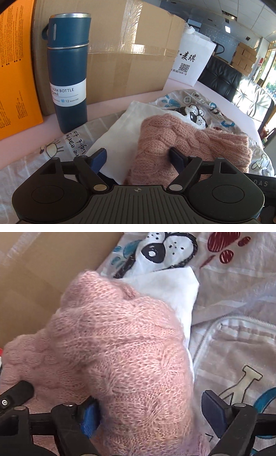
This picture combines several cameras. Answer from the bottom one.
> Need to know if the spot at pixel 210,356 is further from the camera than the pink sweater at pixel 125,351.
Yes.
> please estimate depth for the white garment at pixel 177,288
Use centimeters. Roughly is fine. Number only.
19
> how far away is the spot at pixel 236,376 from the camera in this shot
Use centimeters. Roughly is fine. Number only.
16
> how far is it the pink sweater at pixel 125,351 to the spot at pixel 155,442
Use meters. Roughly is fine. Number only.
0.05
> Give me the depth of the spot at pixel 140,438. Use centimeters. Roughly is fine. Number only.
10
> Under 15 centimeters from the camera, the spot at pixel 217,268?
No.
